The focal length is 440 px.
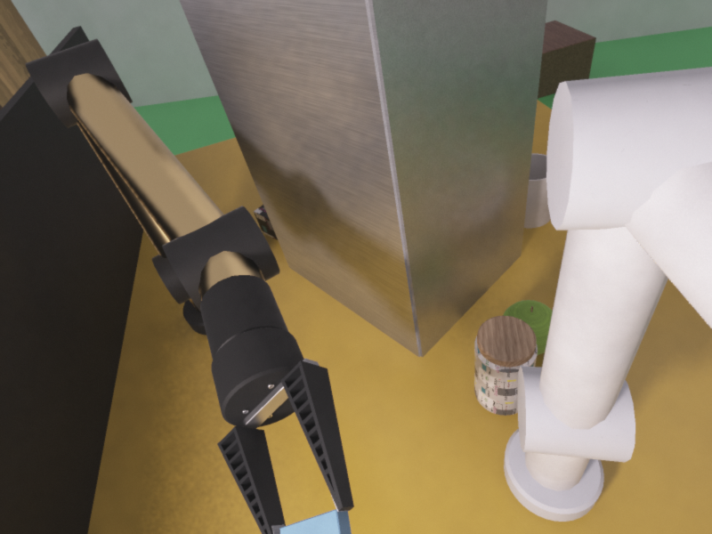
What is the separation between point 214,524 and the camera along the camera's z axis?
1.866ft

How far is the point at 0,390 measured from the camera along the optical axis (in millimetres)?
523

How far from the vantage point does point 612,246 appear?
0.251 m

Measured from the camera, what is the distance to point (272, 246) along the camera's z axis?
95.3 centimetres

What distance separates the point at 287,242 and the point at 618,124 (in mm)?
658

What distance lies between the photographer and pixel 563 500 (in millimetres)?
485

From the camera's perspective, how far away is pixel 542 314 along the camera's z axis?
61.6 centimetres

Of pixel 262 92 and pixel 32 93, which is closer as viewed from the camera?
pixel 262 92

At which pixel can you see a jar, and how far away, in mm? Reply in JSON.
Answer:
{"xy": [502, 361], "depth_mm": 511}

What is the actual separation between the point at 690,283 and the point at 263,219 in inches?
32.34

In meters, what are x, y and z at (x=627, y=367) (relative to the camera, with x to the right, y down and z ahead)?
(0.206, 0.076, 0.333)

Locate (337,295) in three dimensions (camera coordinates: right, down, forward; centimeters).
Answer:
(-3.3, 5.0, 78.5)

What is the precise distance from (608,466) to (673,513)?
7.2 centimetres

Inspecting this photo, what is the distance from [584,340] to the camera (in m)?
0.311

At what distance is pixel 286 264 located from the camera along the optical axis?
2.958ft

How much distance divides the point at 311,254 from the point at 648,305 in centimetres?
54.8

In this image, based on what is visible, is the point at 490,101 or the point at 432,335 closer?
the point at 490,101
